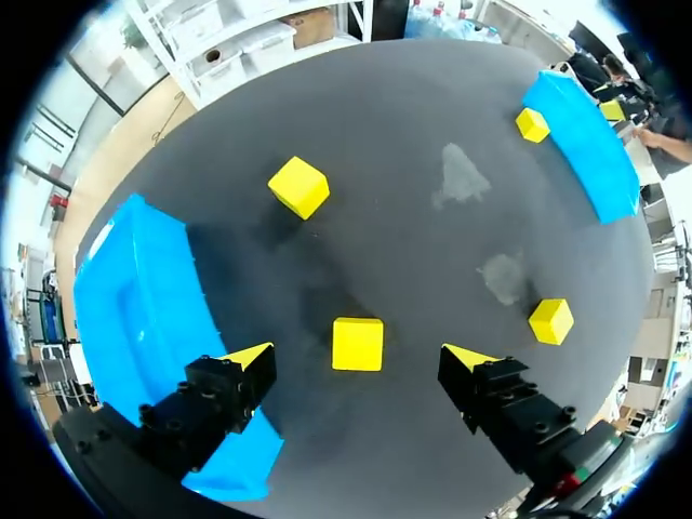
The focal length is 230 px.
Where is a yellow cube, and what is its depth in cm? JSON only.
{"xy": [357, 344], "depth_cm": 13.0}
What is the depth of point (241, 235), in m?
0.17
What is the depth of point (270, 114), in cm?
18.9
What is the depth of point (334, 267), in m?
0.17
